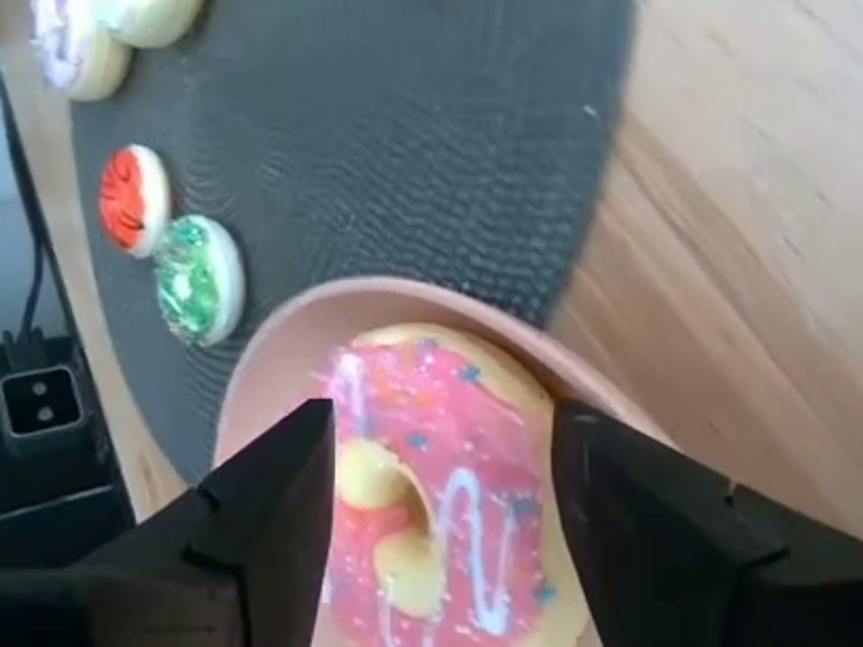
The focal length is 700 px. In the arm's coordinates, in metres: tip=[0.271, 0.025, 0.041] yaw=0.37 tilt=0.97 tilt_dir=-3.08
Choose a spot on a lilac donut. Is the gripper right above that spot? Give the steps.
Lilac donut: pixel (83, 58)
Where the gripper would land: (633, 390)
Error right in the image ~ -0.256 m
Error up in the image ~ 0.108 m
Image right, in the arm's axes = (cos(yaw), sin(yaw)) = (cos(0.37), sin(0.37)) = (0.932, 0.362)
Image up, in the arm's axes = (-sin(yaw), cos(yaw)) = (-0.362, 0.932)
Move = error right * image right + error up * image up = -0.256 * (0.932, 0.362) + 0.108 * (-0.362, 0.932) = (-0.278, 0.008) m
Target = tip + move = (0.271, 0.025) + (-0.278, 0.008) = (-0.007, 0.033) m
Distance to move = sqrt((-0.278)**2 + 0.008**2) = 0.278 m
Lined up (within 0.02 m)? 0.278 >= 0.02, so no
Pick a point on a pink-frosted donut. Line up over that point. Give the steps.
Pink-frosted donut: pixel (450, 592)
Where the gripper would land: (633, 390)
Error right in the image ~ -0.016 m
Error up in the image ~ -0.038 m
Image right, in the arm's axes = (cos(yaw), sin(yaw)) = (cos(0.37), sin(0.37)) = (0.932, 0.362)
Image up, in the arm's axes = (-sin(yaw), cos(yaw)) = (-0.362, 0.932)
Move = error right * image right + error up * image up = -0.016 * (0.932, 0.362) + (-0.038) * (-0.362, 0.932) = (-0.001, -0.041) m
Target = tip + move = (0.271, 0.025) + (-0.001, -0.041) = (0.270, -0.016) m
Distance to move = sqrt((-0.001)**2 + (-0.041)**2) = 0.041 m
Lined up before the move (within 0.02 m)? 0.041 >= 0.02, so no
